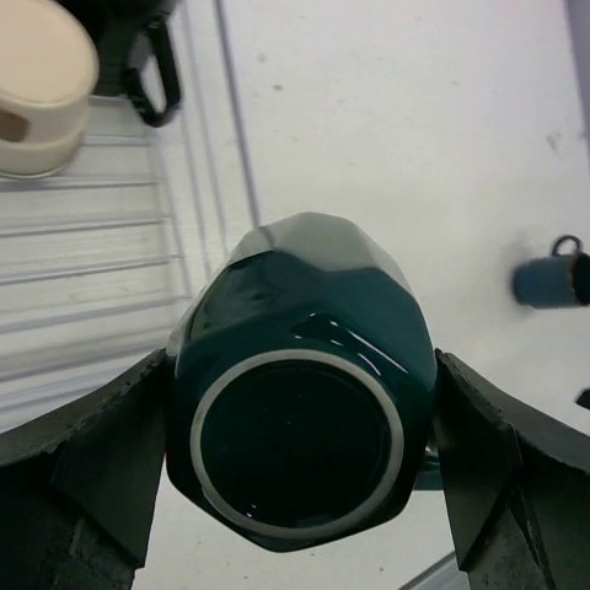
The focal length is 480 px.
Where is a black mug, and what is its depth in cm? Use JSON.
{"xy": [132, 49], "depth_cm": 29.6}
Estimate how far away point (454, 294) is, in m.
0.54
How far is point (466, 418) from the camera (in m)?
0.10
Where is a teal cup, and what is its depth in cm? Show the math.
Location: (301, 433)
Opposite edges: (173, 380), (434, 384)
Span in the image = sqrt((434 - 173)^2 + (384 - 380)^2) = 261 px
Physical span ≈ 5.7 cm
Depth = focal length * physical span / span in the image = 480 * 5.7 / 261 = 10.5 cm
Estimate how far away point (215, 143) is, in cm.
39.3
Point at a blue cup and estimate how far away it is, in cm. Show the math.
Location: (556, 278)
Opposite edges: (539, 258), (573, 306)
Span in the image = sqrt((573 - 539)^2 + (306 - 258)^2) = 59 px
Physical span ≈ 7.0 cm
Depth = focal length * physical span / span in the image = 480 * 7.0 / 59 = 56.9 cm
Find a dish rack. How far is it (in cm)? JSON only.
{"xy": [52, 258], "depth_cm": 32.3}
